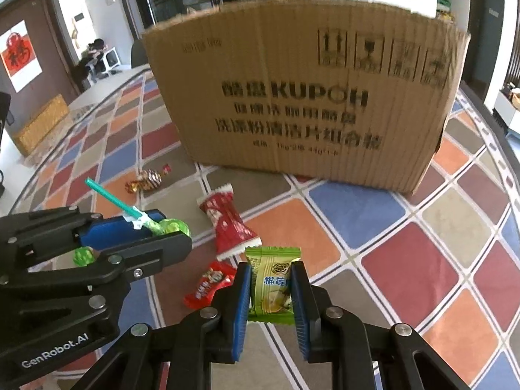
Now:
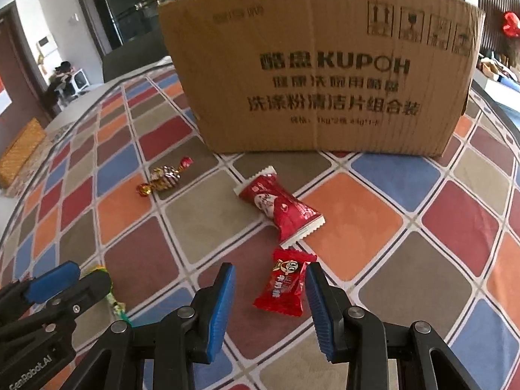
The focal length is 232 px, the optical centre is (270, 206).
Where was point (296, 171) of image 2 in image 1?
[254, 191]
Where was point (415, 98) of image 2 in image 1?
[376, 132]
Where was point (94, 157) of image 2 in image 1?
[104, 146]
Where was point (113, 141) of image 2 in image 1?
[122, 133]
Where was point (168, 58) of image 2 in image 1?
hidden
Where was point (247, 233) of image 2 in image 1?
[198, 241]
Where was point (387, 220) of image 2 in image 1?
[323, 253]
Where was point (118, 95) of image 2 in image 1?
[139, 85]
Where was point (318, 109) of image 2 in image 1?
[277, 135]
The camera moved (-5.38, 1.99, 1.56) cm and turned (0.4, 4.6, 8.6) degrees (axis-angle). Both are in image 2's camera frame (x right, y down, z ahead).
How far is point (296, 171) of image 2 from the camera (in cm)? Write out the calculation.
Same point in image 1: (254, 191)
Lens distortion: small
Without the rotation = (254, 191) rotated by (-0.4, -4.6, -8.6) degrees = (233, 196)
Disparity in x = 233 − 296 = -63 px
Pixels from centre = 233 − 270 = -37 px
Depth = (focal length × move right − pixels from centre × move ahead) ÷ disparity = (232 × (-5.38) − (-37) × 1.56) ÷ (-63) = (-1248.16 − (-57.72)) ÷ (-63) = -1190.44 ÷ (-63) = 18.9 cm
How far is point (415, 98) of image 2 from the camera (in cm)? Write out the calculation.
Same point in image 1: (376, 132)
Lens distortion: too large to triangulate
Depth ≈ 13.5 cm
